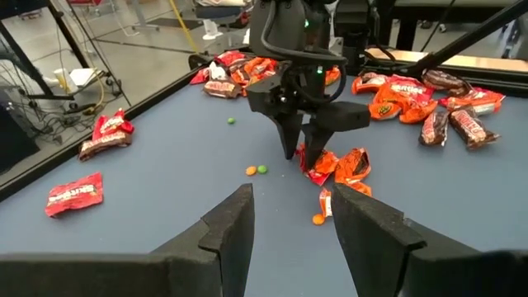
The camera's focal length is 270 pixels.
Q: From the wrist camera view, is the crinkled red wrapper at (77, 195) on the gripper's left side? Yes or no?
A: Yes
Q: Question for the scene: gripper goes 15 cm ahead in its facing direction — is the crinkled red wrapper at (77, 195) still beyond it? Yes or no?
A: Yes
